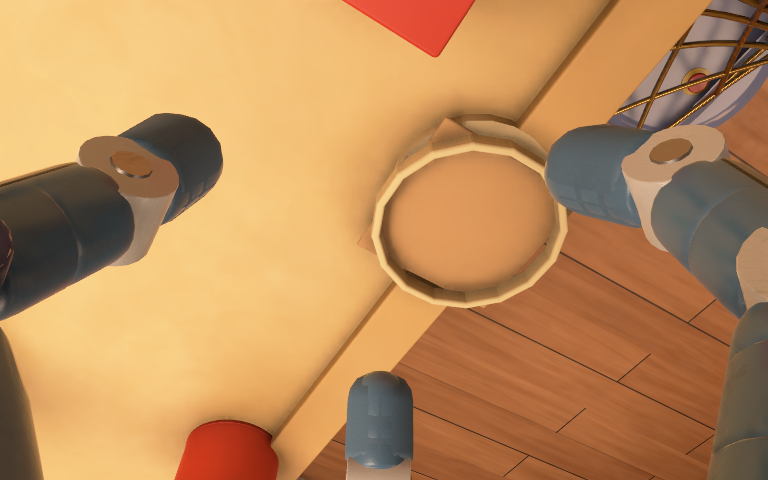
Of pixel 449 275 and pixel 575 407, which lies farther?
pixel 575 407

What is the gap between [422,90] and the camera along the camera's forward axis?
0.323 metres

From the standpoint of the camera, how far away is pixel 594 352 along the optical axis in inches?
66.87

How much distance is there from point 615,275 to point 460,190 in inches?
52.49

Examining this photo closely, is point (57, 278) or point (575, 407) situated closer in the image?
point (57, 278)

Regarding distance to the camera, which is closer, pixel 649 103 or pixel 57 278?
pixel 57 278

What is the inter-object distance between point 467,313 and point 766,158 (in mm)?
812

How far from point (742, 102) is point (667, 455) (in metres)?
1.397

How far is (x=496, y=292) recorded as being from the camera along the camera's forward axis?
37.7 cm

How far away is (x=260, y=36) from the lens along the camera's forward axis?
12.12 inches

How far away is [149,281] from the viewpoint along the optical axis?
400mm

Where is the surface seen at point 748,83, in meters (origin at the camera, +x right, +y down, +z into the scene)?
(0.620, -0.266, 0.988)

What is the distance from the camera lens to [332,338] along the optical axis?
42.8 centimetres

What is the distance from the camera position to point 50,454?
0.508 m

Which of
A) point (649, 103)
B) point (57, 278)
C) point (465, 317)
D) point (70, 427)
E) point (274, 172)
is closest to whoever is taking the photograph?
point (57, 278)

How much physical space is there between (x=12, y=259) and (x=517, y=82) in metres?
0.289

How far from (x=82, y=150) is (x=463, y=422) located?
1.908 metres

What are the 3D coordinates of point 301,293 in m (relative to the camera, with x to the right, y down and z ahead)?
(-0.058, 0.037, 0.405)

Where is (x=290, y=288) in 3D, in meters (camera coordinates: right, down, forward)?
(-0.065, 0.034, 0.402)

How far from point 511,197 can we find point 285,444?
11.23 inches

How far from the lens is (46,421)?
19.03 inches

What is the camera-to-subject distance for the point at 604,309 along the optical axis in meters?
1.607

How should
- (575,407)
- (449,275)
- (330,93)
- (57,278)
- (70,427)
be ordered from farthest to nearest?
1. (575,407)
2. (70,427)
3. (449,275)
4. (330,93)
5. (57,278)
